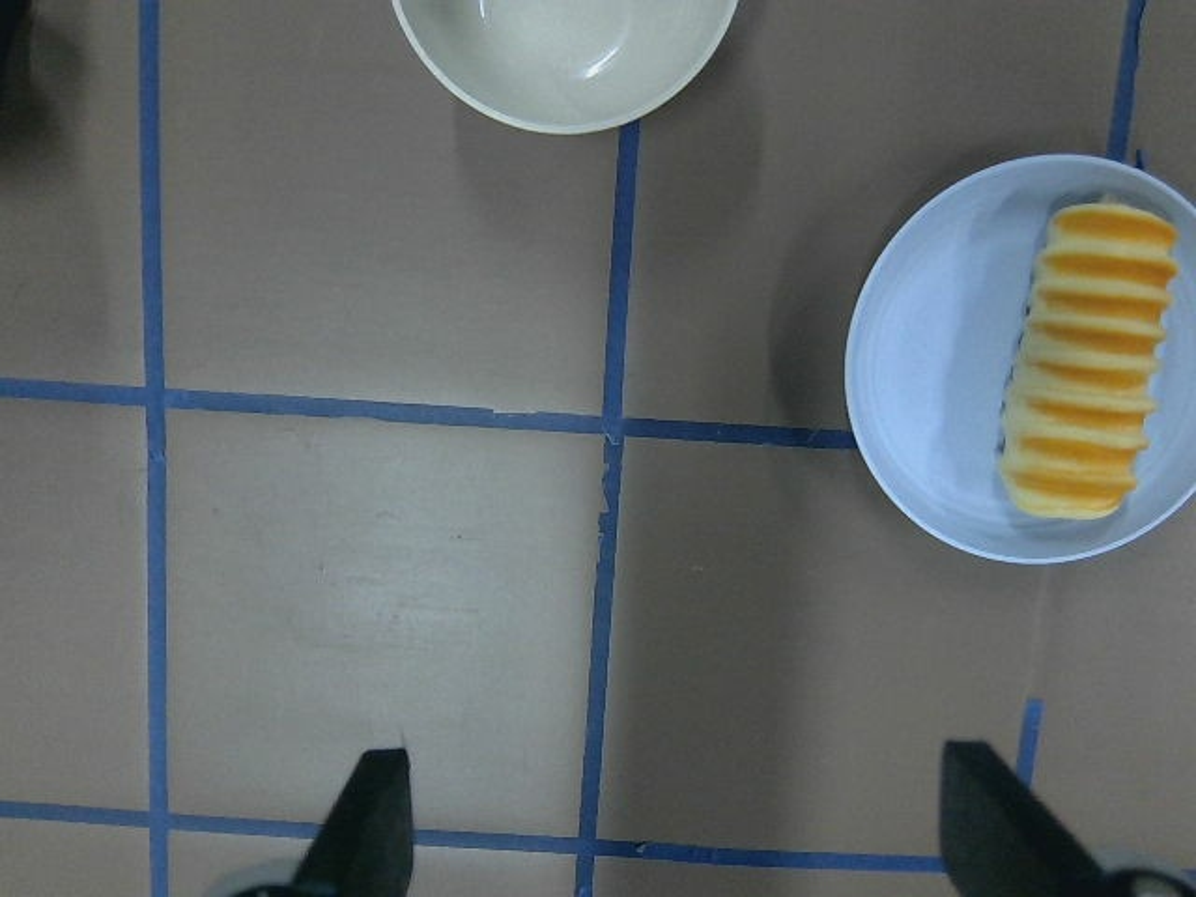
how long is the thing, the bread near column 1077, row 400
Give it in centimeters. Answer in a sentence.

At its longest, the bread near column 1077, row 400 measures roughly 15.0cm.

